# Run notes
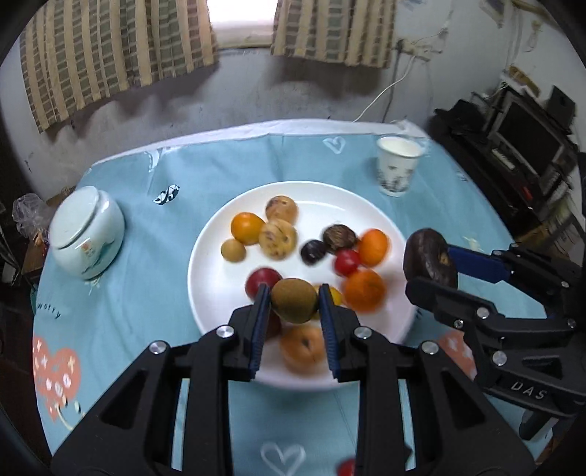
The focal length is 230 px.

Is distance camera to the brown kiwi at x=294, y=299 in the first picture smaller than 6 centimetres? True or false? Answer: False.
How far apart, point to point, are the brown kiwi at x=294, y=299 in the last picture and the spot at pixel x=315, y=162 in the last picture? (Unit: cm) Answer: 30.5
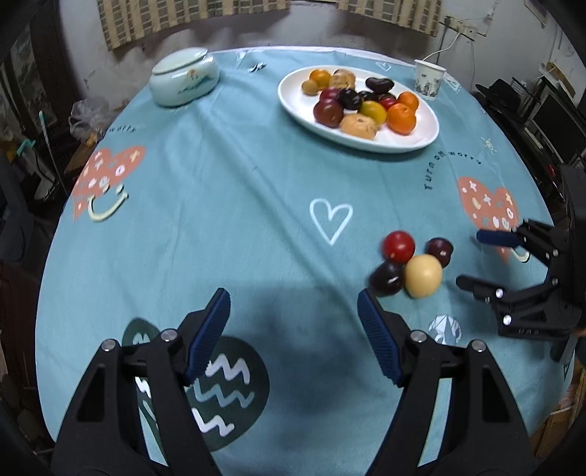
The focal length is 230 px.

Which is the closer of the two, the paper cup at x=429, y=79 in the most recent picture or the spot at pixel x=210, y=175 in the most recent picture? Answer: spot at pixel x=210, y=175 in the most recent picture
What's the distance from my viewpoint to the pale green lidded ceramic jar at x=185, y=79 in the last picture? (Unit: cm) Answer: 27.5
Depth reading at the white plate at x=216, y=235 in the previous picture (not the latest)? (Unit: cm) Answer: 25.6
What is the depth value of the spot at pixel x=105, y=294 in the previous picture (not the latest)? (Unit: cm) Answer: 21.2
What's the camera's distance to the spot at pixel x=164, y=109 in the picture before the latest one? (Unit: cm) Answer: 70.1
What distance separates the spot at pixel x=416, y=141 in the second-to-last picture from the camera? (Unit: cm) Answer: 44.8
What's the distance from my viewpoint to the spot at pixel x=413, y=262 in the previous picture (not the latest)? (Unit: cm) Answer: 11.4
